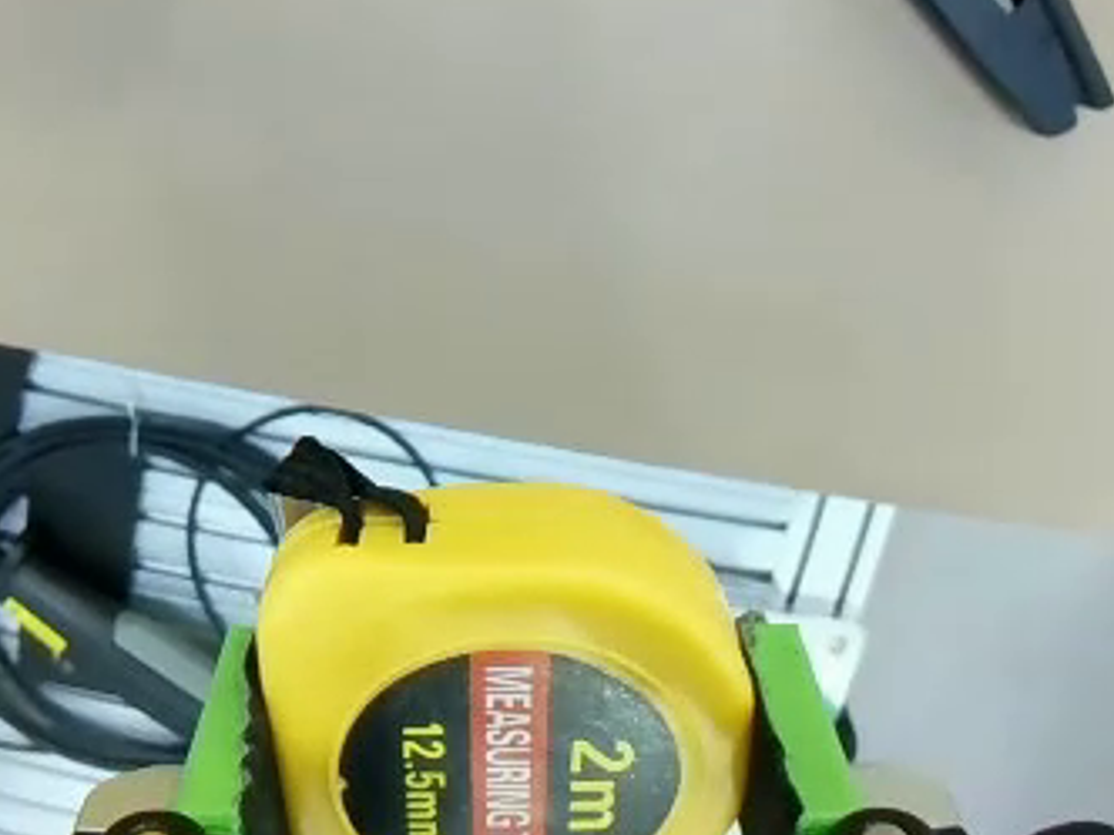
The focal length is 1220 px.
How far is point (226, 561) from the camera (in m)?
0.635
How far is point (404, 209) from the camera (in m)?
0.452
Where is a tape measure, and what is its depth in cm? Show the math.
Position in the image: (511, 695)
Edges: (275, 746), (747, 664)
Span in the image = √((747 − 275)² + (746 − 664)²) = 479 px
Real span ≈ 4.9 cm
Depth = focal length × real span ÷ span in the image = 1220 × 4.9 ÷ 479 = 12.5 cm
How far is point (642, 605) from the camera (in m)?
0.115
